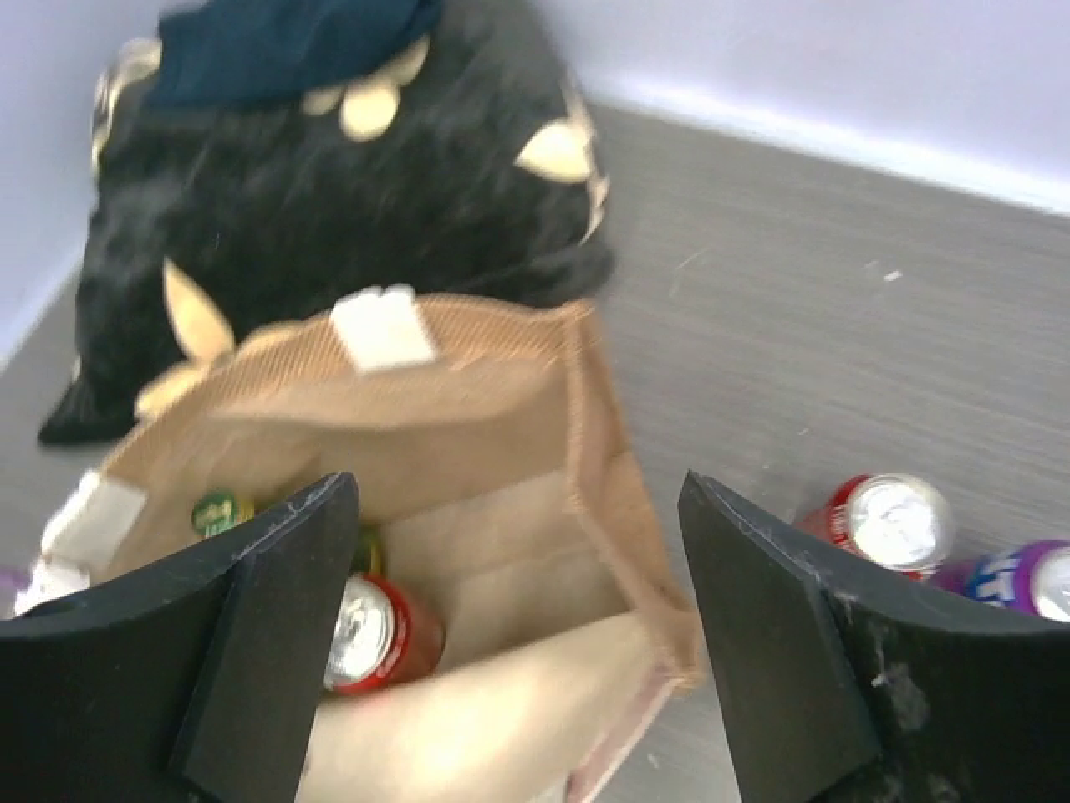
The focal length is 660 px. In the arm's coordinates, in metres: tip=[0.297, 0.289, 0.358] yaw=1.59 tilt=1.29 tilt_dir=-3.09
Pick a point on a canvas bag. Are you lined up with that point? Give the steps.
Canvas bag: at (485, 360)
Going straight down, the gripper lands at: (573, 632)
Offset right in the image: about -0.027 m
Offset up in the image: about 0.092 m
Image right, in the arm's axes = (cos(yaw), sin(yaw)) = (cos(1.59), sin(1.59)) = (-0.019, 1.000)
Image up, in the arm's axes = (-sin(yaw), cos(yaw)) = (-1.000, -0.019)
Move = offset right * image right + offset up * image up = -0.027 * (-0.019, 1.000) + 0.092 * (-1.000, -0.019) = (-0.091, -0.029) m
Target = tip + move = (0.297, 0.289) + (-0.091, -0.029) = (0.206, 0.260) m
Distance to move = sqrt((-0.091)^2 + (-0.029)^2) = 0.096 m
Lined up (within 0.02 m)? 0.096 >= 0.02, so no
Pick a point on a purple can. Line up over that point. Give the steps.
Purple can: at (1029, 577)
Going straight down, the gripper lands at: (573, 632)
Offset right in the image: about 0.246 m
Offset up in the image: about 0.014 m
Image right, in the arm's axes = (cos(yaw), sin(yaw)) = (cos(1.59), sin(1.59)) = (-0.019, 1.000)
Image up, in the arm's axes = (-sin(yaw), cos(yaw)) = (-1.000, -0.019)
Move = offset right * image right + offset up * image up = 0.246 * (-0.019, 1.000) + 0.014 * (-1.000, -0.019) = (-0.019, 0.246) m
Target = tip + move = (0.297, 0.289) + (-0.019, 0.246) = (0.278, 0.535) m
Distance to move = sqrt((-0.019)^2 + 0.246^2) = 0.247 m
Already lined up (within 0.02 m)? 0.247 >= 0.02, so no
